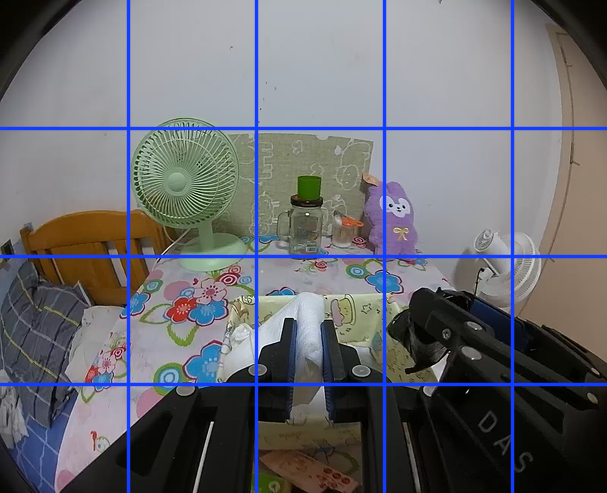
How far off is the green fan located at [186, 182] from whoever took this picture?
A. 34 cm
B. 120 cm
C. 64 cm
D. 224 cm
A
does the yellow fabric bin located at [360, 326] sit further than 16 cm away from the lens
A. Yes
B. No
A
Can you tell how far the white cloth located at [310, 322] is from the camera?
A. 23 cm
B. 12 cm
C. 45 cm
B
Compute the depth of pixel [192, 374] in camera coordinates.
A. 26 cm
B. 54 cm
A
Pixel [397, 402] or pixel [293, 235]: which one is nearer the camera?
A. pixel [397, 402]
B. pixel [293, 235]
A
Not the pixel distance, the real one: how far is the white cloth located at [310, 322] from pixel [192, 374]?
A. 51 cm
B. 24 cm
B
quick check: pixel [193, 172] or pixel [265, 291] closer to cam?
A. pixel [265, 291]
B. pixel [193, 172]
B
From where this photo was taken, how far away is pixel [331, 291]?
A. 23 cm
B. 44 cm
B
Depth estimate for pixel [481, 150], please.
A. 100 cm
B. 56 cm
B
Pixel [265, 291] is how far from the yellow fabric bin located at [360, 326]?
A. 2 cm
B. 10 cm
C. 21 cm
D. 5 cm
C
